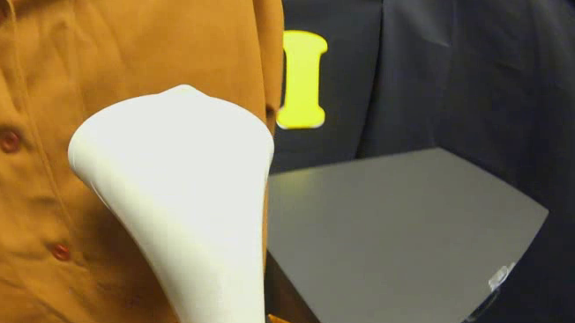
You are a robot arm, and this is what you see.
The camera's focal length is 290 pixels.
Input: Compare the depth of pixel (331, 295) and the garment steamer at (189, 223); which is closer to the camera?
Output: The garment steamer at (189, 223)
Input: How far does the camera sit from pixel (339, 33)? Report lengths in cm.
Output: 82.5 centimeters
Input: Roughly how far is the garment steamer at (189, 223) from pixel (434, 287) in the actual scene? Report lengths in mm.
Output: 240 millimeters
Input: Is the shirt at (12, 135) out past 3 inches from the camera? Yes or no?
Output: Yes
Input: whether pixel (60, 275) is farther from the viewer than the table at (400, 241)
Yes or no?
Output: No
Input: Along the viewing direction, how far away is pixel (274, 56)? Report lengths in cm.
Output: 21.3 centimeters
